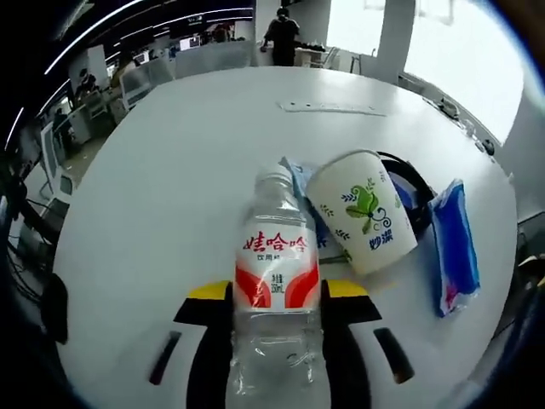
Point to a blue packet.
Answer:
[453,247]

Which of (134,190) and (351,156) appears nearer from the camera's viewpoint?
(351,156)

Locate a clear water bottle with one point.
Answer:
[274,290]

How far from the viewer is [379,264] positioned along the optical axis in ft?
0.322

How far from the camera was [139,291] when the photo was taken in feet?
0.374

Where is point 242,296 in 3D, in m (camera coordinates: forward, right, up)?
(0.081, -0.018, -0.047)

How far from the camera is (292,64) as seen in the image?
2269 mm

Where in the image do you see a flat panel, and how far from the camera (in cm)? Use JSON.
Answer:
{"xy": [331, 109], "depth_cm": 35.1}

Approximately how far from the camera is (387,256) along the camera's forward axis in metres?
0.094

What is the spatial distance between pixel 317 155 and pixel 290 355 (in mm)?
229

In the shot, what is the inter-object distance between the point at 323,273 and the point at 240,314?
0.087 meters

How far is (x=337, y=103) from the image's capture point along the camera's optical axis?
38.3 centimetres

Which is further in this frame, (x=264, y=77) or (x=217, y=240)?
(x=264, y=77)

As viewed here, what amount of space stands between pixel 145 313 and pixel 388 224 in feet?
0.675

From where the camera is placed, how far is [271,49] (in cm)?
212.2

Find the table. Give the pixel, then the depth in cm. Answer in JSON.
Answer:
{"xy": [170, 170], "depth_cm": 21.0}

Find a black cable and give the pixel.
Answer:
(414, 190)

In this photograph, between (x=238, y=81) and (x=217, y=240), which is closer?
(x=217, y=240)

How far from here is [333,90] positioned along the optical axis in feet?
1.514

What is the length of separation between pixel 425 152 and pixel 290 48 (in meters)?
2.840

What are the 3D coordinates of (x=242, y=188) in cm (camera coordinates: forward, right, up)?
(19.5, -3.9, 1.5)

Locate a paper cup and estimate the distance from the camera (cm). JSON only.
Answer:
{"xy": [361, 211], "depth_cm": 10.7}

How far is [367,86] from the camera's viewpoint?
0.601 m
